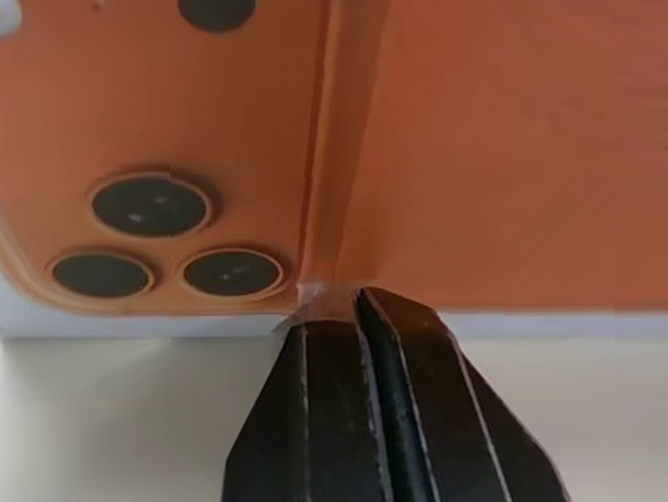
1. Work out how far pixel [176, 85] is from the camera's viewpoint.
About 2.5 in.
2. Between pixel [40, 358] and pixel [498, 178], which is further from where the shot was taken?
Pixel [40, 358].
3. What's the depth of pixel [316, 18] in this frame?
About 2.4 in.
4. what is distance of pixel [45, 480] to the camera
About 3.6 in.
